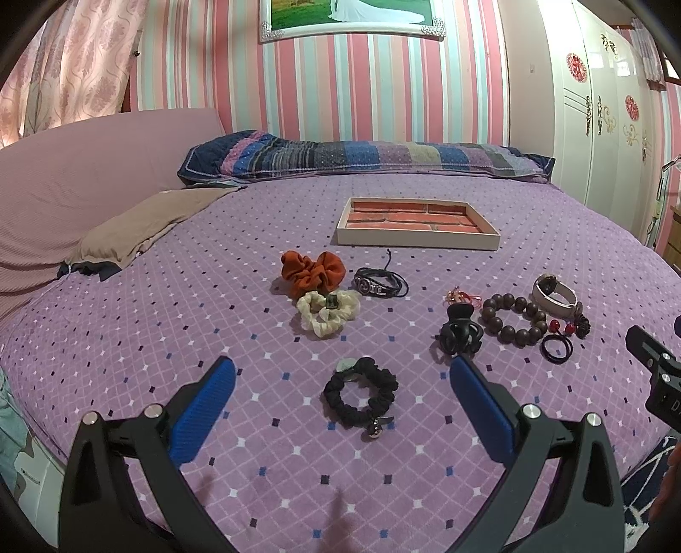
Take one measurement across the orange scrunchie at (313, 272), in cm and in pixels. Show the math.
Real span ≈ 8.9 cm
Edge pixels: (281, 275), (345, 275)
Span in pixels = 345 - 281 = 64 px
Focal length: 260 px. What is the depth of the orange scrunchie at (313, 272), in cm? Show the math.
Distance from the camera = focal length * real span / span in pixels = 260 * 8.9 / 64 = 36.2 cm
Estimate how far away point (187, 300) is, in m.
0.360
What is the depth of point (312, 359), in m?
0.267
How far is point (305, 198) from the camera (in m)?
0.843
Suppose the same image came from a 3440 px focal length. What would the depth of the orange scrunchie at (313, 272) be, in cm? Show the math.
Distance from the camera = focal length * real span / span in pixels = 3440 * 8.9 / 64 = 478.4 cm
